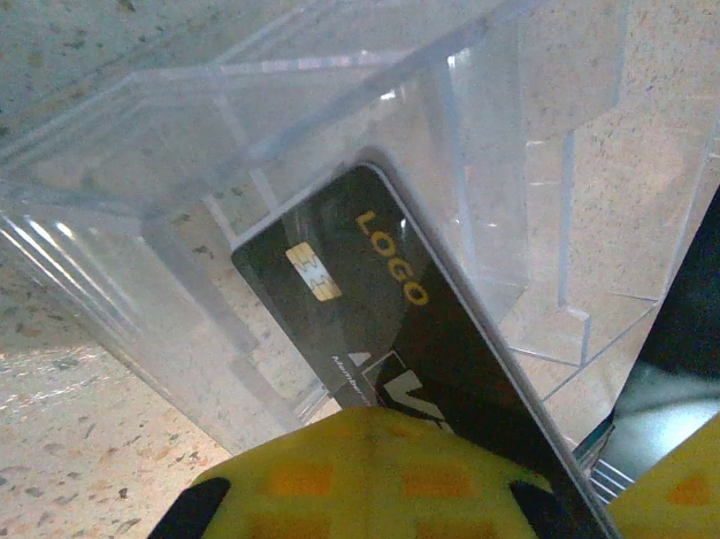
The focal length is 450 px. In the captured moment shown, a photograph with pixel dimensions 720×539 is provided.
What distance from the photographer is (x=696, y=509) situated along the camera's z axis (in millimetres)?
65

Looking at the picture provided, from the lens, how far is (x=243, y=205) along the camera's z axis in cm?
9.8

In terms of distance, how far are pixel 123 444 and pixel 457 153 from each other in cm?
12.0

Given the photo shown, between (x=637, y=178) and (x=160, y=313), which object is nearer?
(x=160, y=313)

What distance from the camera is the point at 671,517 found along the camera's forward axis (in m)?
0.066

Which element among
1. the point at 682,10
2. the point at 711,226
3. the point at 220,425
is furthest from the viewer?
the point at 711,226

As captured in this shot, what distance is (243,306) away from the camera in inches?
4.31

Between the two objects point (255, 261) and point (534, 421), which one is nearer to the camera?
point (534, 421)

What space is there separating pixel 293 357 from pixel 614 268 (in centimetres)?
26.0

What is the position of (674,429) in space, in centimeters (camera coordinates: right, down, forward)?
(40.5, 20.6, 56.9)

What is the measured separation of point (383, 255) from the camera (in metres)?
0.062

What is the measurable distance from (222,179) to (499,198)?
111 millimetres

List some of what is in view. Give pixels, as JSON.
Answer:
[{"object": "clear plastic box", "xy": [168, 143]}]

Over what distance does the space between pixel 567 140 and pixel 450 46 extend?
0.298 feet

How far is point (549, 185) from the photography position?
189mm

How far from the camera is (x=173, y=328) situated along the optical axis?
98mm

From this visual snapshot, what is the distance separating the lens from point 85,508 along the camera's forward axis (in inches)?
4.07

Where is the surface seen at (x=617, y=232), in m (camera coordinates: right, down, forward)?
(0.158, -0.023, 0.273)
